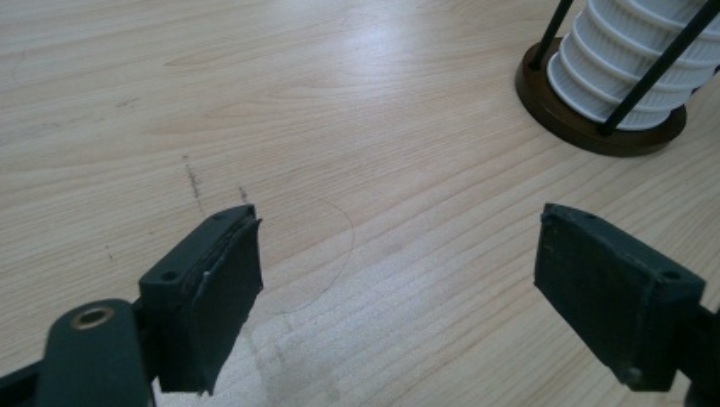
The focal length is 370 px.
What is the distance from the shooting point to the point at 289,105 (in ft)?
0.735

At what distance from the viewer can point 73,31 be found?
0.808 feet

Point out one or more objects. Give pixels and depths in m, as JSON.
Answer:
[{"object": "lowest cups", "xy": [629, 51], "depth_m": 0.188}]

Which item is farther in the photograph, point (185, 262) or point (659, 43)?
point (659, 43)

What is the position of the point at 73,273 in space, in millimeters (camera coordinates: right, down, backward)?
(-124, 30, -157)

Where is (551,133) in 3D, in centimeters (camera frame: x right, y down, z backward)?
(12.0, -4.5, -23.1)

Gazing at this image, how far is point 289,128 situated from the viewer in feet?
0.701

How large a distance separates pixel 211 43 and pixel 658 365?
0.917 ft

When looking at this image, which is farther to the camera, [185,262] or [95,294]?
[95,294]

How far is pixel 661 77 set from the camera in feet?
0.597

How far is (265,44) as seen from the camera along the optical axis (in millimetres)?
254

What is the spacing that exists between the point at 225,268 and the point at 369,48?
227 mm

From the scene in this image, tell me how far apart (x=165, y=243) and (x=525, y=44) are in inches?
11.09

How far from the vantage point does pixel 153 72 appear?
0.231m

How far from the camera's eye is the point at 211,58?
242mm

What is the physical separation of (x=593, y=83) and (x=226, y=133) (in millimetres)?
211

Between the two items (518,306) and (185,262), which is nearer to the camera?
(185,262)

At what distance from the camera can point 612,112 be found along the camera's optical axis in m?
0.213
